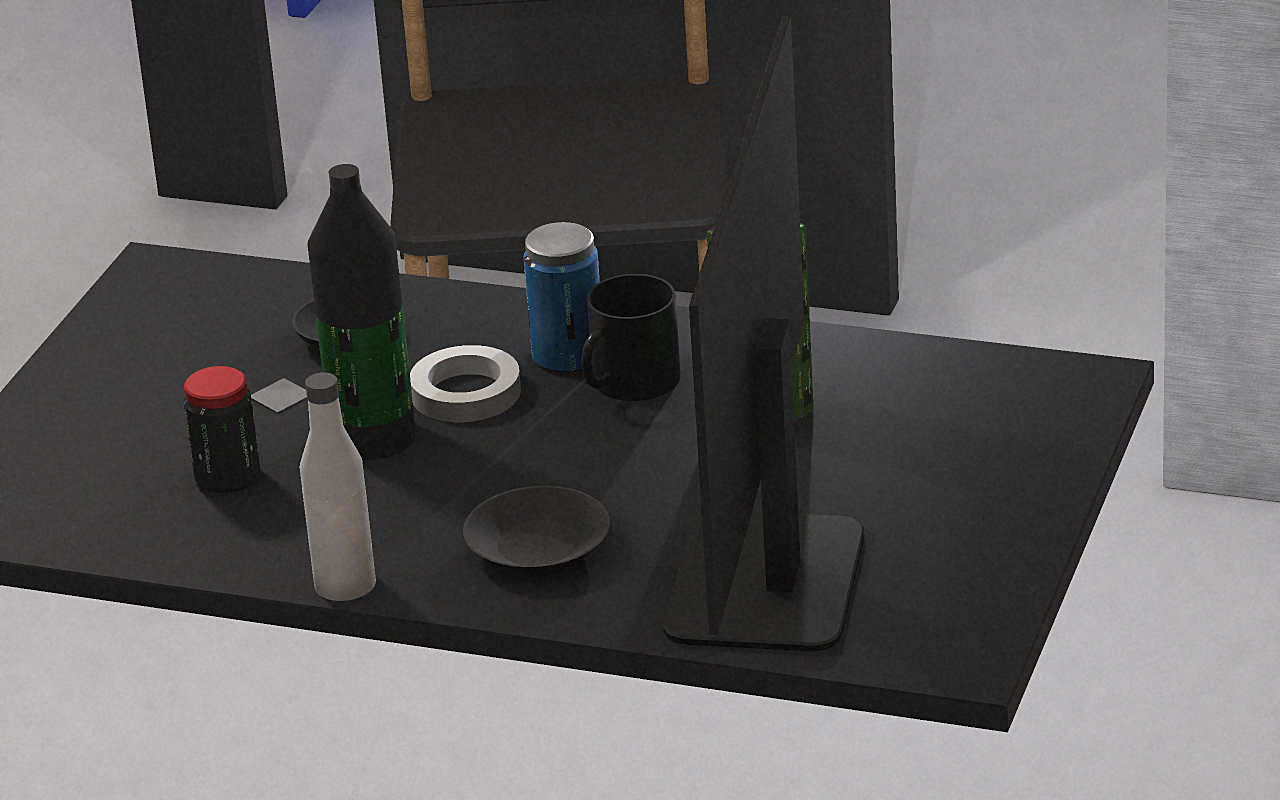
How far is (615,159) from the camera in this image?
5297 millimetres

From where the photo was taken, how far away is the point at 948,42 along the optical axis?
21.486 feet

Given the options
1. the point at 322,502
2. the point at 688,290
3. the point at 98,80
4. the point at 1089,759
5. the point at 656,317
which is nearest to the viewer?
the point at 322,502

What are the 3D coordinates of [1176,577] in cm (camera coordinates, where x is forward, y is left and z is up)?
(520.2, -69.6, -23.0)

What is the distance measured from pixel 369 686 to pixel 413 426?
1.06 m

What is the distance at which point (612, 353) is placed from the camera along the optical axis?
413.0 centimetres

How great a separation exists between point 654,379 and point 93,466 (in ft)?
1.91

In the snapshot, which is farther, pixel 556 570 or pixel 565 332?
pixel 565 332

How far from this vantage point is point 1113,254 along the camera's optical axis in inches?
233.33

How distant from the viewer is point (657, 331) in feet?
13.51

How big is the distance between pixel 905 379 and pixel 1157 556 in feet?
3.88

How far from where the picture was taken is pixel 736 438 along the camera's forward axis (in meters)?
3.61

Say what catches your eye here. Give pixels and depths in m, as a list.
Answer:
- bottle [362, 318]: 3.999 m
- monitor [756, 414]: 3.726 m

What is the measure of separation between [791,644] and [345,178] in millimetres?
652

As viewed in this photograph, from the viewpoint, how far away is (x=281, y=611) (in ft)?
12.73

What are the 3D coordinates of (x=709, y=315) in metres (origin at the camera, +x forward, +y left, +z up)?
(3.438, -0.060, 0.072)

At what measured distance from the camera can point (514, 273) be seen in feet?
19.63

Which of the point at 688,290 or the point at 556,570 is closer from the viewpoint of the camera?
the point at 556,570
